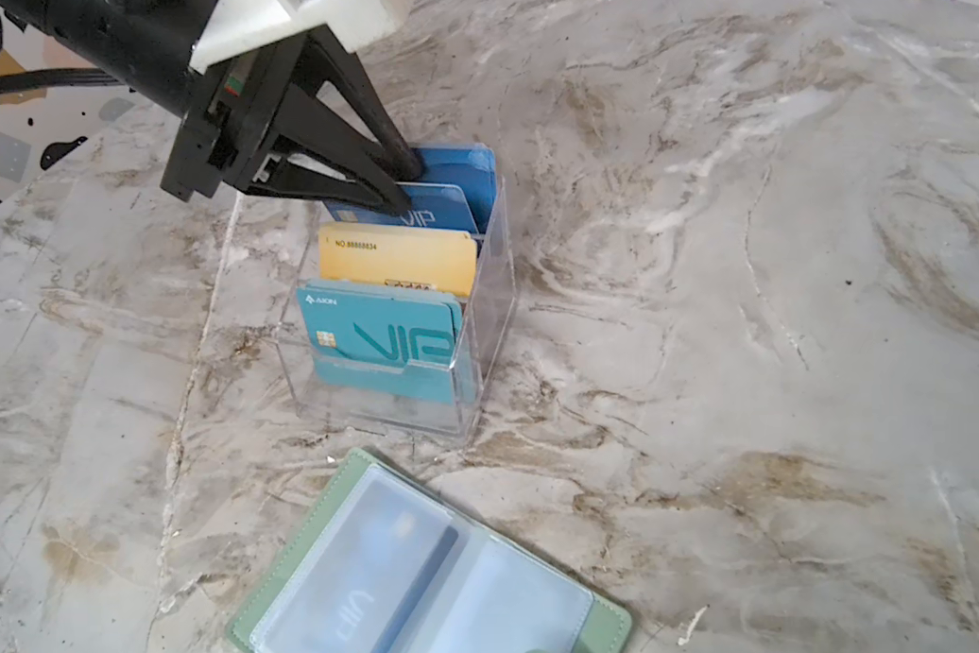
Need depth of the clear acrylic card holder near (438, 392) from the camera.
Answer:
32.5 cm
